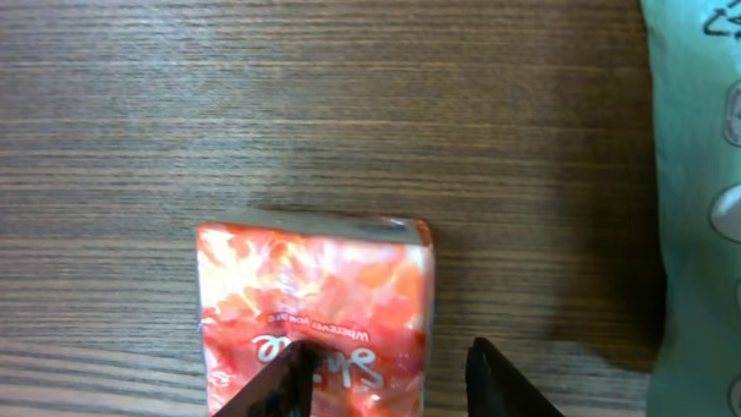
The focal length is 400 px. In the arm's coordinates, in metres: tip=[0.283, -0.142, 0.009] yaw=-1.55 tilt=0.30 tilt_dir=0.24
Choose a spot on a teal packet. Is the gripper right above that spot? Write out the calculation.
Teal packet: pixel (715, 37)
Where the gripper would land: (388, 361)
Error right in the image ~ 0.062 m
Error up in the image ~ 0.072 m
Image right, in the arm's axes = (cos(yaw), sin(yaw)) = (cos(-1.55), sin(-1.55)) = (0.021, -1.000)
Image up, in the arm's axes = (-sin(yaw), cos(yaw)) = (1.000, 0.021)
Move = error right * image right + error up * image up = 0.062 * (0.021, -1.000) + 0.072 * (1.000, 0.021) = (0.073, -0.060) m
New position = tip + move = (0.283, -0.142) + (0.073, -0.060) = (0.356, -0.202) m
Length of the move = sqrt(0.073**2 + (-0.060)**2) = 0.094 m
Lined up (within 0.02 m)? 0.094 >= 0.02, so no
